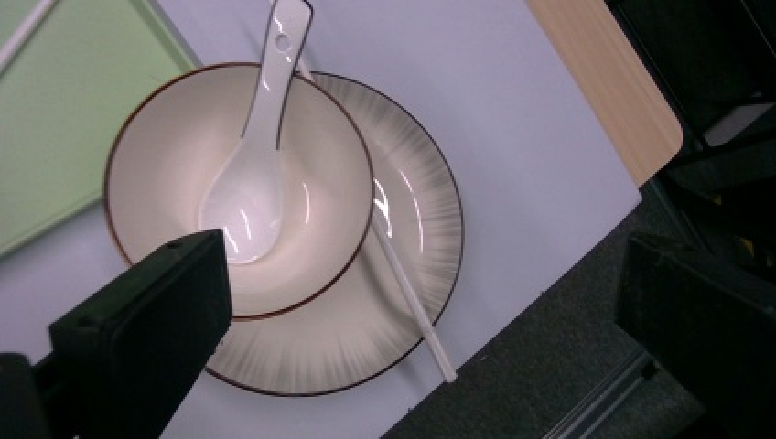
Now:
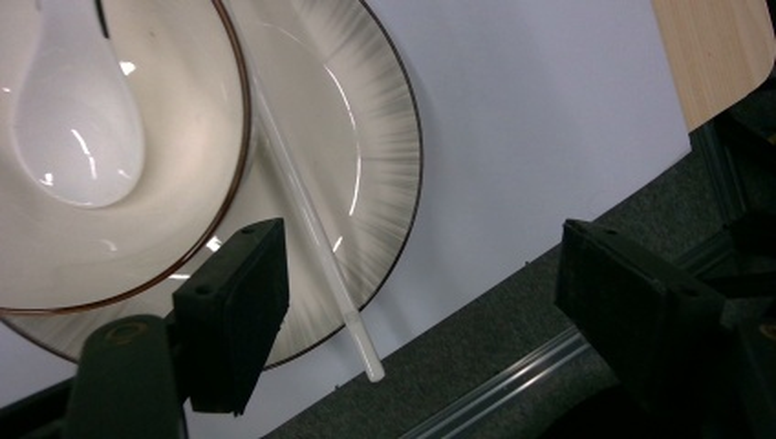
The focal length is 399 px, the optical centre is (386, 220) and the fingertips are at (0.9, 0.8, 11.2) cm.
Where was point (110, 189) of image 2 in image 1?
[256, 250]
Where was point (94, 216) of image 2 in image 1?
[242, 269]
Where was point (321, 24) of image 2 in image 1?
[383, 134]
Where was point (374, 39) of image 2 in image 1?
[421, 140]
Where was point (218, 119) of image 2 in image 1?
[327, 198]
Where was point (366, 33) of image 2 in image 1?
[416, 137]
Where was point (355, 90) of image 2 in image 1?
[410, 173]
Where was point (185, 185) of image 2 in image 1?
[305, 246]
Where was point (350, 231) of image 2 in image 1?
[415, 274]
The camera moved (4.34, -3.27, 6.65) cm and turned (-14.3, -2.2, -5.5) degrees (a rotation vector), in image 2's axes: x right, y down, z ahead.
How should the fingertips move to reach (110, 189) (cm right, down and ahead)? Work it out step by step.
In image 1: (256, 250)
Lens distortion: small
Corrected for the turn = (256, 250) rotated by (14.3, 2.2, 5.5) degrees = (273, 138)
Parallax in x = 273 − 110 = 163 px
Pixels from centre = 273 − 386 = -113 px
Depth = (focal length × move right − pixels from centre × move ahead) ÷ parallax = (399 × 4.34 − (-113) × 6.65) ÷ 163 = (1731.66 − (-751.45)) ÷ 163 = 2483.11 ÷ 163 = 15.2 cm
Right of the camera = (x − centre x) × depth ÷ focal length = (110 − 386) × 15.2 ÷ 399 = -10.5 cm
Down from the camera = (y − centre y) × depth ÷ focal length = (189 − 220) × 15.2 ÷ 399 = -1.2 cm
Offset = (right, down, depth) − fingertips = (-10.5, -1.2, 15.2) − (0.9, 0.8, 11.2) = (-11.4, -2.0, 4.0) cm
Is that point where the fingertips would close? no
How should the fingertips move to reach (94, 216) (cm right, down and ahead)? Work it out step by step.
In image 1: (242, 269)
Lens distortion: small
Corrected for the turn = (242, 269) rotated by (14.3, 2.2, 5.5) degrees = (259, 156)
Parallax in x = 259 − 94 = 165 px
Pixels from centre = 259 − 386 = -127 px
Depth = (focal length × move right − pixels from centre × move ahead) ÷ parallax = (399 × 4.34 − (-127) × 6.65) ÷ 165 = (1731.66 − (-844.55)) ÷ 165 = 2576.21 ÷ 165 = 15.6 cm
Right of the camera ≈ -11.6 cm
Down from the camera ≈ -0.1 cm
Offset = (right, down, depth) − fingertips = (-11.6, -0.1, 15.6) − (0.9, 0.8, 11.2) = (-12.5, -0.9, 4.4) cm
Is that point where the fingertips would close? no
